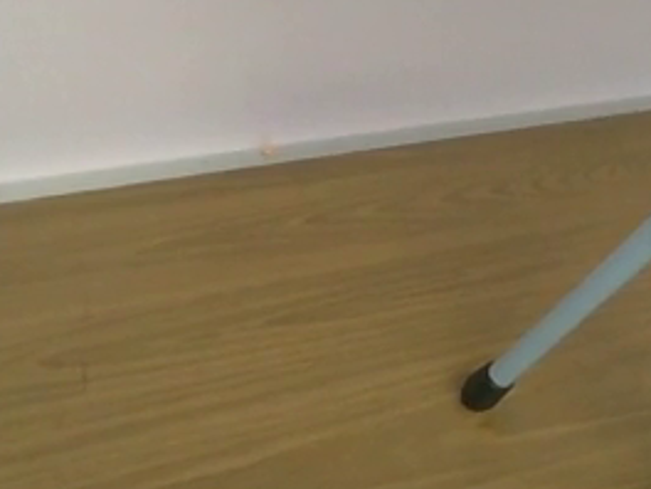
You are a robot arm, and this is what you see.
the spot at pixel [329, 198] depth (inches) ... 23.7
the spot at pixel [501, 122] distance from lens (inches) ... 27.6
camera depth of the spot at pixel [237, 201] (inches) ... 23.2
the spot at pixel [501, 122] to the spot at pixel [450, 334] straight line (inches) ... 9.0
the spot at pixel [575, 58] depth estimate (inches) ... 27.8
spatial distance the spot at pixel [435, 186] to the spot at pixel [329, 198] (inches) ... 2.8
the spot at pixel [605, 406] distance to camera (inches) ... 19.8
